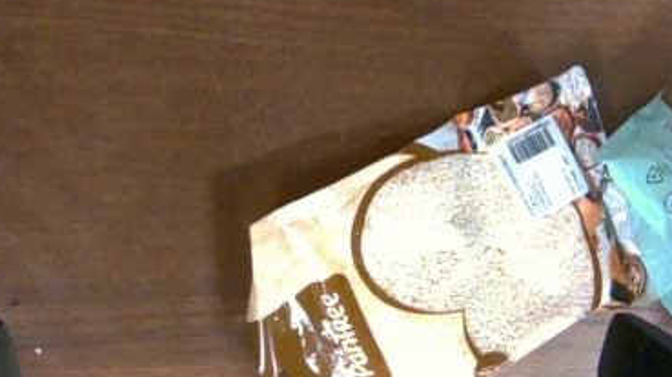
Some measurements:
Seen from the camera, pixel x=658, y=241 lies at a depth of 32.3 cm.
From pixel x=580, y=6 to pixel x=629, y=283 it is 16.3 cm.
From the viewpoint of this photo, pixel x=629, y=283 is 34.6 cm away.
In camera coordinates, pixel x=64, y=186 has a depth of 30.6 cm.
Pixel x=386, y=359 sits 32.6 cm from the camera.
